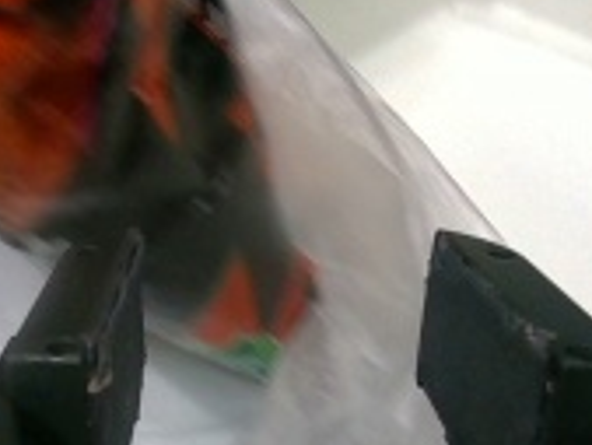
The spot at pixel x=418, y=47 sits 39.8cm from the camera.
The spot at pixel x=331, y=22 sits 36.0cm from the camera.
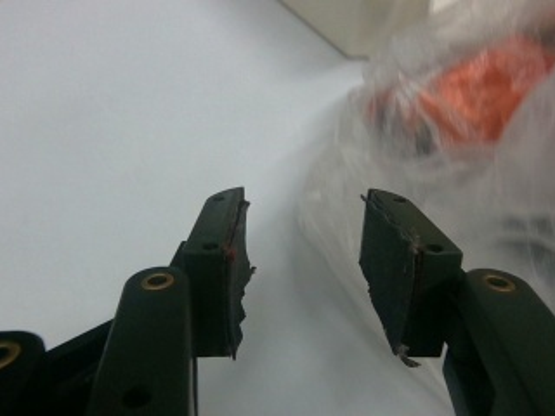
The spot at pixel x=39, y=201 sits 20.6cm from the camera.
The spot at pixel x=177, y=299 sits 6.7cm from the camera.
